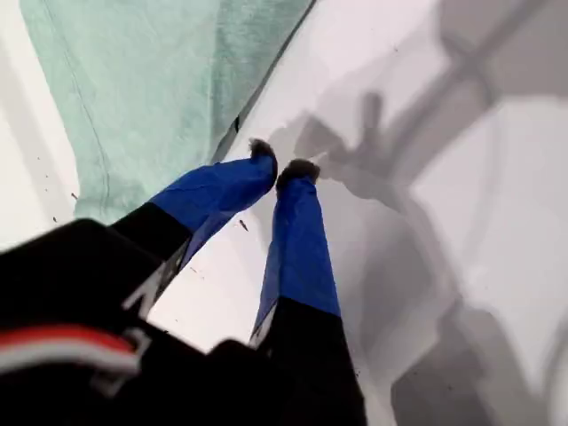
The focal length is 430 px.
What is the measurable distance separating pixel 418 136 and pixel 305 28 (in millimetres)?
55

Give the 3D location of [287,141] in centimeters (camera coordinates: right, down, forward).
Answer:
(0.2, -2.8, 17.2)

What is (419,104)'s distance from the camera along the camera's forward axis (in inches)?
5.48

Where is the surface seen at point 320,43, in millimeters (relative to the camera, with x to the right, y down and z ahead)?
(14, -59, 152)

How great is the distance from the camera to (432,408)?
0.169 meters

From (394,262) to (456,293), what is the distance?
2.3cm

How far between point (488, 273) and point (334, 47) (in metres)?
0.091

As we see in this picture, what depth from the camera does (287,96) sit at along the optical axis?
0.166m

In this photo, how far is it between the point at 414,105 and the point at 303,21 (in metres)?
0.050

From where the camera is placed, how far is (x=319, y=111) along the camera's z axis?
0.525 ft

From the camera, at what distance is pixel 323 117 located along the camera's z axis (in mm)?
160

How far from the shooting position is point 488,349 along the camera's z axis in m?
0.149

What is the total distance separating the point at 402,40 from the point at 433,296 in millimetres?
87

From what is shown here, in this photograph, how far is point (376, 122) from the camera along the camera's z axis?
14.9cm

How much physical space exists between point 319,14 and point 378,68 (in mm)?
29

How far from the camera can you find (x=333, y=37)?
0.149 meters

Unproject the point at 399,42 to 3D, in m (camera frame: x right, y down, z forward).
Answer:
(0.037, -0.053, 0.137)

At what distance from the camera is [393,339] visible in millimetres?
170
